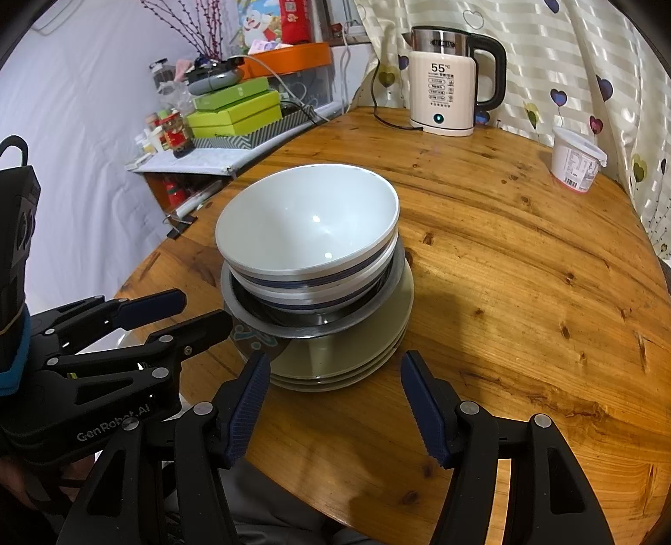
**Question:** Quick check: how far is point 171,206 from point 516,248?
A. 0.751 m
B. 1.161 m
**Answer:** B. 1.161 m

**Question:** Compute the depth of point 431,313 in camera coordinates.
A. 0.208 m
B. 0.436 m
**Answer:** A. 0.208 m

**Question:** Please tell me the depth of point 413,241 as seen from the camera.
A. 0.140 m
B. 0.265 m
**Answer:** B. 0.265 m

**Question:** Find the distance between point 196,490 and point 272,135.
A. 0.639 m
B. 0.143 m
C. 0.302 m
**Answer:** A. 0.639 m

**Question:** Please report the distance between the lens and point 516,248.
A. 0.240 m
B. 1.310 m
C. 0.423 m
D. 0.744 m
**Answer:** A. 0.240 m

**Question:** So how far away from us is point 196,490 in this picture?
A. 0.019 m
B. 0.039 m
**Answer:** B. 0.039 m

**Question:** Would you say point 171,206 is behind point 442,419, depth-wise, from the camera's view?
A. No
B. Yes
**Answer:** B. Yes

**Question:** How far off is point 442,419 from point 413,241?
A. 0.035 m
B. 0.118 m
C. 0.064 m
D. 0.217 m
**Answer:** D. 0.217 m

